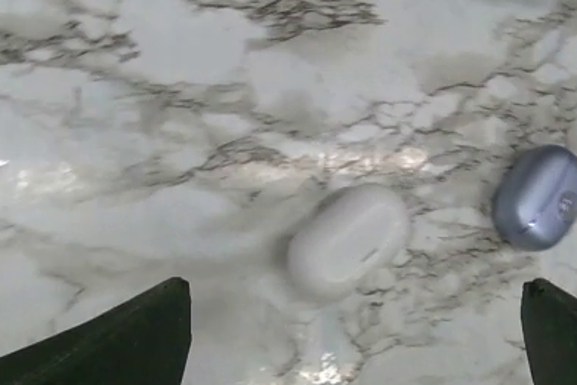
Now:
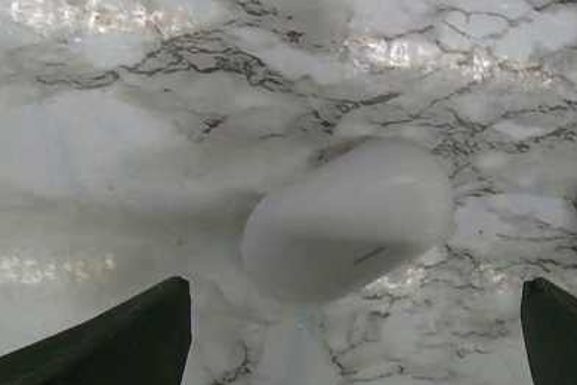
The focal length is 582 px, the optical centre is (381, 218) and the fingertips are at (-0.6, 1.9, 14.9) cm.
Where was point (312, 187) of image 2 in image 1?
[327, 219]
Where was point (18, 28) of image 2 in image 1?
[130, 154]
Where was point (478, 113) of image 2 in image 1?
[410, 162]
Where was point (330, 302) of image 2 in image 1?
[343, 301]
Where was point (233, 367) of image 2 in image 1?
[288, 359]
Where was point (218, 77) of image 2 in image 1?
[252, 165]
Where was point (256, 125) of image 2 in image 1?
[279, 191]
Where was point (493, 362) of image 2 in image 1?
[456, 325]
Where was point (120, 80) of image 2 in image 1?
[194, 176]
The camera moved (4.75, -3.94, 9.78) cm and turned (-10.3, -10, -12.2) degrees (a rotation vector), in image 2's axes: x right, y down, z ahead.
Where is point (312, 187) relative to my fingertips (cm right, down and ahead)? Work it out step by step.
In image 1: (327, 219)
Lens distortion: small
Corrected for the turn = (327, 219) rotated by (10.3, 10, 12.2) degrees = (441, 113)
Disparity in x = 441 - 312 = 129 px
Pixels from centre = 441 - 381 = 60 px
Depth = (focal length * move right - pixels from centre * move ahead) / disparity = (582 * 4.75 - 60 * 9.78) / 129 = (2764.5 - 586.8) / 129 = 2177.7 / 129 = 16.9 cm
Right of the camera = (x - centre x) * depth / focal length = (312 - 381) * 16.9 / 582 = -2.0 cm
Down from the camera = (y - centre y) * depth / focal length = (187 - 218) * 16.9 / 582 = -0.9 cm
From the fingertips = (right, down, depth) - fingertips = (-2.0, -0.9, 16.9) - (-0.6, 1.9, 14.9) = (-1.4, -2.8, 2.0) cm
Between the fingers? no
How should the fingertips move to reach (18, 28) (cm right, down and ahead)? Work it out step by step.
In image 1: (130, 154)
Lens distortion: small
Corrected for the turn = (130, 154) rotated by (10.3, 10, 12.2) degrees = (264, 11)
Disparity in x = 264 - 18 = 246 px
Pixels from centre = 264 - 381 = -117 px
Depth = (focal length * move right - pixels from centre * move ahead) / disparity = (582 * 4.75 - (-117) * 9.78) / 246 = (2764.5 - (-1144.26)) / 246 = 3908.76 / 246 = 15.9 cm
Right of the camera ≈ -10.1 cm
Down from the camera ≈ -5.3 cm
From the fingertips = (right, down, depth) - fingertips = (-10.1, -5.3, 15.9) - (-0.6, 1.9, 14.9) = (-9.5, -7.2, 1.0) cm
Between the fingers? no
